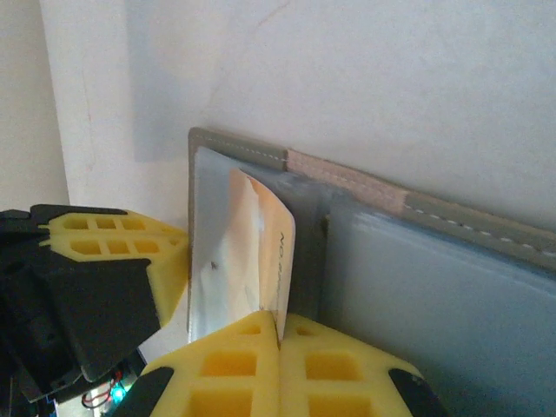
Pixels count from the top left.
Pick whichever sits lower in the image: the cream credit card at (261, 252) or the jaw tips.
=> The jaw tips.
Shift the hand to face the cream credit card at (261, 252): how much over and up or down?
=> 0.6 cm left, 1.5 cm up.
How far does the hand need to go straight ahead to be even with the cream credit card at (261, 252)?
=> ~1.7 cm.
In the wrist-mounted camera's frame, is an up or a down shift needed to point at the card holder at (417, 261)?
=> Up.
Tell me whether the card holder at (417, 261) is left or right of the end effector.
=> Right.
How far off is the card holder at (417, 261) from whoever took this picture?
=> ~7.2 cm.
